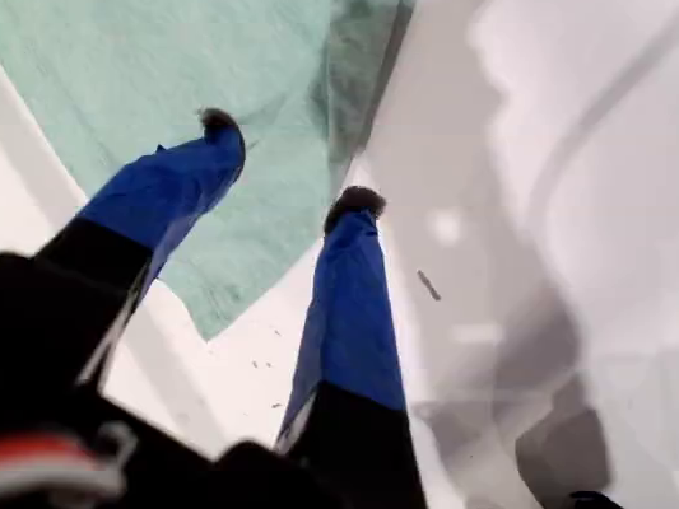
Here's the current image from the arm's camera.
(1) Need depth of pixel (x=631, y=372) from the camera.
Solution: ~25.6 cm.
(2) How far from the camera would you say pixel (x=480, y=247) is?
Solution: ~25.9 cm.
(3) How far into the scene is pixel (x=521, y=322), counting from the camera?
Solution: ~26.5 cm.
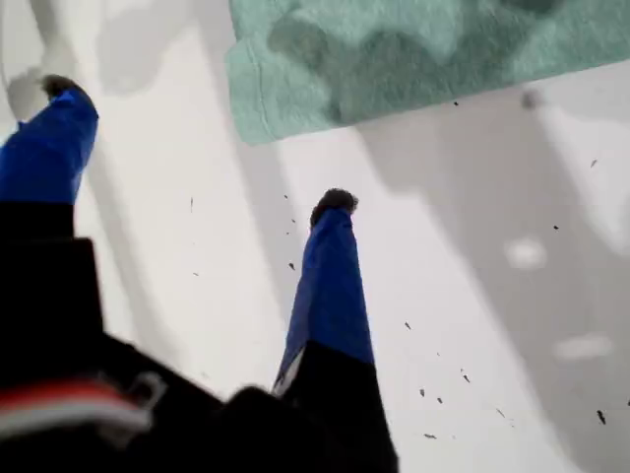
(4) Need depth of pixel (x=546, y=119) from the camera.
Solution: ~16.4 cm.
(5) How far from the camera would you say pixel (x=280, y=163) is?
Solution: ~23.5 cm.
(6) How far into the scene is pixel (x=103, y=87), counting from the camera?
Solution: ~28.6 cm.
